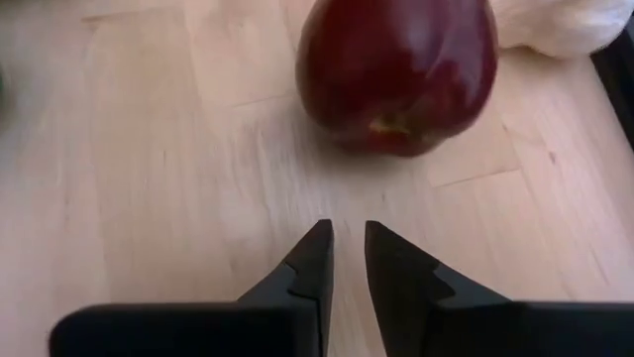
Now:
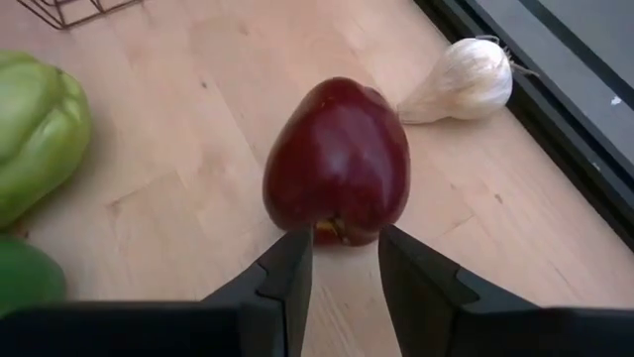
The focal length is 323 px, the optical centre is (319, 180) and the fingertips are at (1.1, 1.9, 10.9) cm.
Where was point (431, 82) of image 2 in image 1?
out of view
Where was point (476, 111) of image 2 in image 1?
[571, 40]
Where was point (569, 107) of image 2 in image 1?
out of view
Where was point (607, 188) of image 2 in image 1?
out of view
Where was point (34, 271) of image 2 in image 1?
out of view
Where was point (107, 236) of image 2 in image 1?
[73, 56]
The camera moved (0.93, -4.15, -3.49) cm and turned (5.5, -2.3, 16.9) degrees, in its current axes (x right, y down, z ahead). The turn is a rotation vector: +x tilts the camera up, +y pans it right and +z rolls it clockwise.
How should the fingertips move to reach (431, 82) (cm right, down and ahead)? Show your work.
Same point in image 1: out of view, so can't triangulate
Depth ≈ 18.9 cm
Right of the camera = (x - centre x) · depth / focal length = (431 - 319) · 18.9 / 323 = 6.6 cm
Down from the camera = (y - centre y) · depth / focal length = (82 - 180) · 18.9 / 323 = -5.7 cm
Offset = (right, down, depth) - fingertips = (6.6, -5.7, 18.9) - (1.1, 1.9, 10.9) = (5.5, -7.6, 8.0) cm
Between the fingers? no
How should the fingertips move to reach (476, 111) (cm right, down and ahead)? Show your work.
Same point in image 1: (571, 40)
Lens distortion: small
With the camera's turn undone = (571, 40) rotated by (-5.5, 2.3, -16.9) degrees = (533, 5)
Shift in y = 5 - 111 = -106 px
Pixels from centre = 5 - 180 = -175 px
Depth = (focal length · move down - pixels from centre · move ahead) / shift = (323 · (-4.15) - (-175) · (-3.49)) / (-106) = (-1340.45 - 610.75) / (-106) = -1951.2 / (-106) = 18.4 cm
Right of the camera = (x - centre x) · depth / focal length = (476 - 319) · 18.4 / 323 = 8.9 cm
Down from the camera = (y - centre y) · depth / focal length = (111 - 180) · 18.4 / 323 = -3.9 cm
Offset = (right, down, depth) - fingertips = (8.9, -3.9, 18.4) - (1.1, 1.9, 10.9) = (7.8, -5.8, 7.5) cm
Between the fingers? no
